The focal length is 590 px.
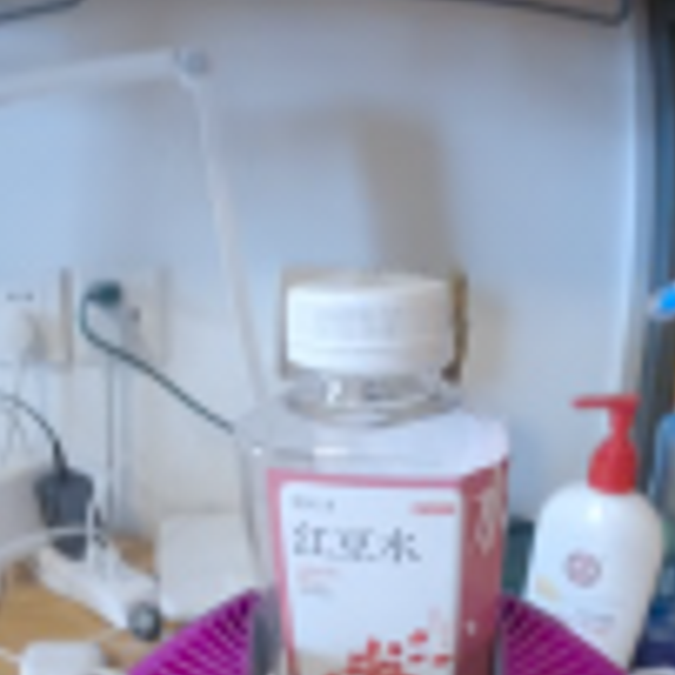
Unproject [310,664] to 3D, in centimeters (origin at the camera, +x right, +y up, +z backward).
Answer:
(-0.7, -7.0, -11.2)

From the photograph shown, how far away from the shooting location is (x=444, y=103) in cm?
45.1

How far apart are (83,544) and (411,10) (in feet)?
1.64

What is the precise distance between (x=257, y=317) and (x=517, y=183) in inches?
9.61

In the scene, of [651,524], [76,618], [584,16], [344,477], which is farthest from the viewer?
[76,618]

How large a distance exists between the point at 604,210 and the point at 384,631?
46.4 cm

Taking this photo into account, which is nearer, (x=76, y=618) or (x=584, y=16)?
(x=584, y=16)

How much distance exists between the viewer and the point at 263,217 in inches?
18.14

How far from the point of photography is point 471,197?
0.47 metres

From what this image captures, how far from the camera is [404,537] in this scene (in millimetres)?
104

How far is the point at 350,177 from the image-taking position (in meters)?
0.46

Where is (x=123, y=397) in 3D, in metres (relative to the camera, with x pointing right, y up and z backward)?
(-0.184, -0.050, -0.479)

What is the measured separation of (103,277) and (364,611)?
41.7 centimetres

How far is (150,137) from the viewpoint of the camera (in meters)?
0.44

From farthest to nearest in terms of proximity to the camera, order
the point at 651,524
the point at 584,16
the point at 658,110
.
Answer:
the point at 658,110 → the point at 584,16 → the point at 651,524

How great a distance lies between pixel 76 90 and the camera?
43.2 centimetres

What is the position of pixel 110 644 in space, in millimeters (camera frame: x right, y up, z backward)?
(-159, -208, -340)

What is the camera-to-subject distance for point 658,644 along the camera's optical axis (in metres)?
0.29

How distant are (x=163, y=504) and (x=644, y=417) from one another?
1.449 ft

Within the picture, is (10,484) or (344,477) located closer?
(344,477)

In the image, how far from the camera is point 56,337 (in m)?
0.46

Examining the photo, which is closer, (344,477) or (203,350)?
(344,477)

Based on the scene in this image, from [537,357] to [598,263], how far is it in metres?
0.10
